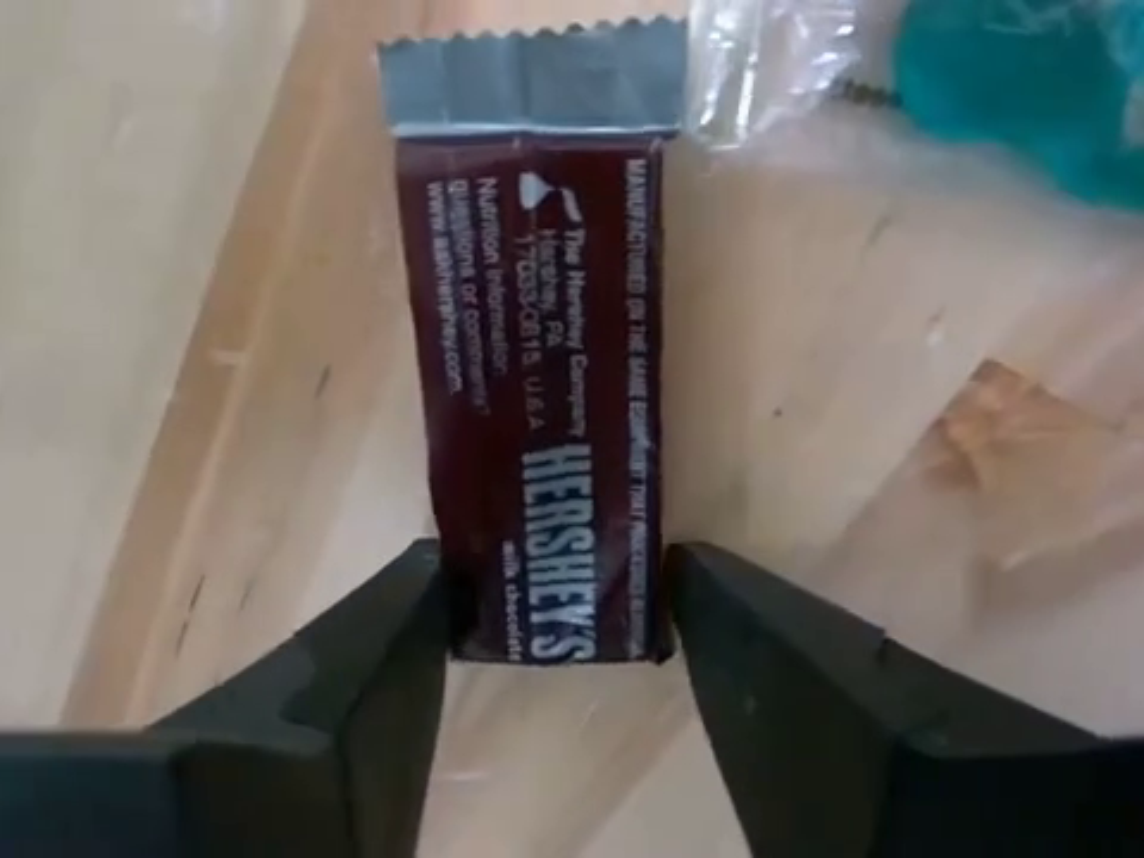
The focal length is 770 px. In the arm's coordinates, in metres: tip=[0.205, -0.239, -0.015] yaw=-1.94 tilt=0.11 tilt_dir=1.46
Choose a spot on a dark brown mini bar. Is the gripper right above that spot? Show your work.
Dark brown mini bar: at (535, 117)
Going straight down, the gripper lands at: (569, 570)
Gap right in the image ≈ -0.005 m
Gap up in the image ≈ 0.059 m
Image right, in the arm's axes = (cos(yaw), sin(yaw)) = (cos(-1.94), sin(-1.94)) = (-0.361, -0.933)
Image up, in the arm's axes = (-sin(yaw), cos(yaw)) = (0.933, -0.361)
Move = gap right × image right + gap up × image up = -0.005 × (-0.361, -0.933) + 0.059 × (0.933, -0.361) = (0.057, -0.017) m
Goal = tip + move = (0.205, -0.239) + (0.057, -0.017) = (0.262, -0.256) m
Length of the move = √(0.057² + (-0.017)²) = 0.059 m
Lined up (within 0.02 m)? 0.059 ≥ 0.02, so no
